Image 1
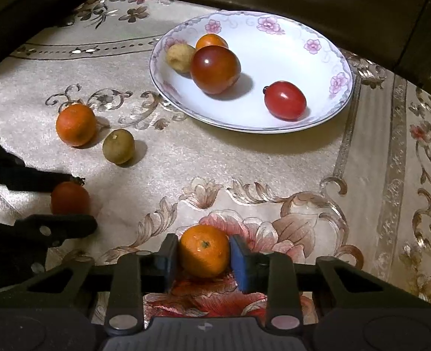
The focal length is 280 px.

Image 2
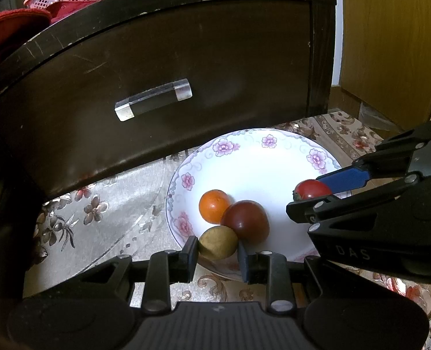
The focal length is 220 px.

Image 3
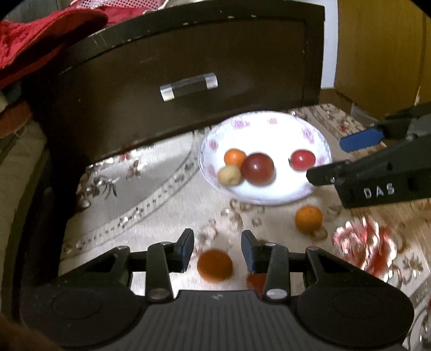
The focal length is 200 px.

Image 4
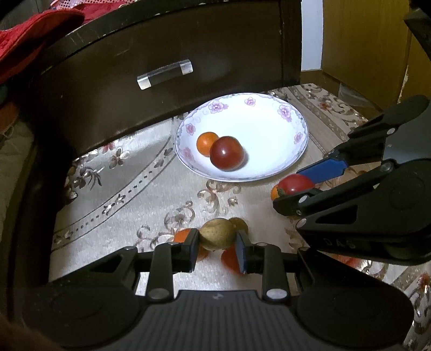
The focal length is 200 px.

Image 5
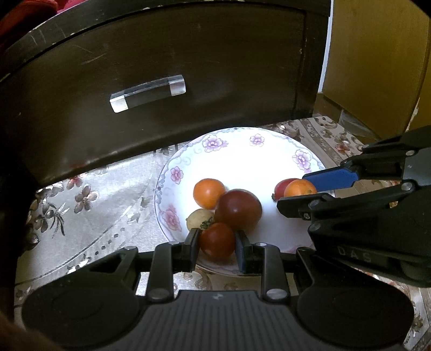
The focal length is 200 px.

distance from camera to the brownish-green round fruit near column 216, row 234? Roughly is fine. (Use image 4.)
5 in.
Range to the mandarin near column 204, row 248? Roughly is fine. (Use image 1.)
5 in.
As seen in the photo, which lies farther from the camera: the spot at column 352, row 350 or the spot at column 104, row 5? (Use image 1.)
The spot at column 104, row 5.
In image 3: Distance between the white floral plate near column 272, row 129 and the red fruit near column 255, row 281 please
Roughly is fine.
9 in.
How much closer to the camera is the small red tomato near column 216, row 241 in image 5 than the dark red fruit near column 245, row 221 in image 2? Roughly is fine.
1 in.
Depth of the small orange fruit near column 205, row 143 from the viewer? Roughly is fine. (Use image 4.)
10 in.
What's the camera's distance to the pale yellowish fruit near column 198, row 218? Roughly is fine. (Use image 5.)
7 in.
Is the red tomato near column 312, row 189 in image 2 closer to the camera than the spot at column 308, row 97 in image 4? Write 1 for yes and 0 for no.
1
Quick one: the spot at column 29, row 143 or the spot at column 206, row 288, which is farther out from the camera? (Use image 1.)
The spot at column 29, row 143.
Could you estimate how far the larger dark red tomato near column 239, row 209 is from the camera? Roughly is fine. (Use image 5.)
6 in.
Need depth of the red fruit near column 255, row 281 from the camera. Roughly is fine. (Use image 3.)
7 in.
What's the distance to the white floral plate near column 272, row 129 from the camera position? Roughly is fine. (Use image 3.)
12 in.
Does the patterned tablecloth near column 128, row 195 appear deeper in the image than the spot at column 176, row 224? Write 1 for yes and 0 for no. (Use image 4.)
1
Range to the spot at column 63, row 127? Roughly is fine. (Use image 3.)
10 in.
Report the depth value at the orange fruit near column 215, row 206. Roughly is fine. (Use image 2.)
7 in.
